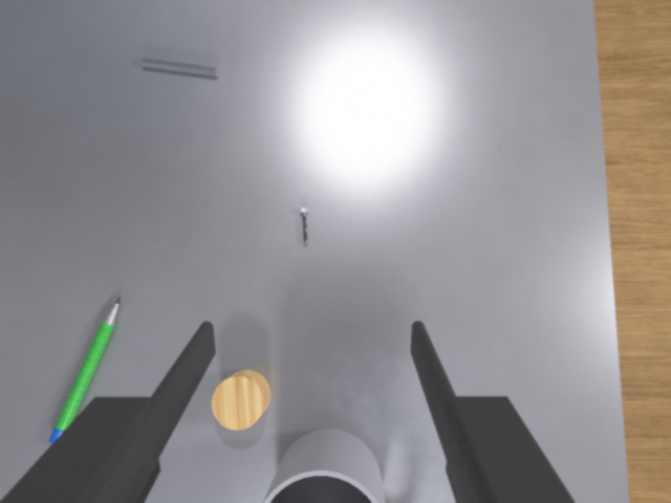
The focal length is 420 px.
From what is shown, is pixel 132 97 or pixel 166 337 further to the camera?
pixel 132 97

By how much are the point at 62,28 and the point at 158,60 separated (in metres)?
0.11

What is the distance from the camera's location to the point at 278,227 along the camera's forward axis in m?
0.38

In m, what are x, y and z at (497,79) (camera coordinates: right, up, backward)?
(0.149, 0.159, -0.385)

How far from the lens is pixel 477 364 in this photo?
35.5 centimetres

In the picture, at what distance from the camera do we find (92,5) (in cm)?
41.0

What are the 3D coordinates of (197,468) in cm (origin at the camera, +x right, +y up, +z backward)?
(-11.7, -18.4, -35.3)

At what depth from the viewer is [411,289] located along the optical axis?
36.4cm

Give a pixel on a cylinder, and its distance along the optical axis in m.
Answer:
(240,399), 0.329 m

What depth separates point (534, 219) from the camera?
36.8 centimetres

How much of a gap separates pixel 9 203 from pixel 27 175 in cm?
3.1

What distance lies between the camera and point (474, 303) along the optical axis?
1.184ft

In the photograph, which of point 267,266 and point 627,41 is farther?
point 627,41

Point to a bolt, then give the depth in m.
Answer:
[303, 213], 0.372 m

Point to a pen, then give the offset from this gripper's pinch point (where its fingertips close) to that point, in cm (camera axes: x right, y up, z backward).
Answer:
(85, 373), offset (-20.4, -6.9, -18.3)

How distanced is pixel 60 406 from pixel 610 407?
18.48 inches

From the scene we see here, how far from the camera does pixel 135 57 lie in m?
0.40

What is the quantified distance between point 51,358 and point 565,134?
0.50m

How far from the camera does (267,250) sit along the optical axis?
0.37 metres

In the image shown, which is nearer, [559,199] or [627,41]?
[559,199]
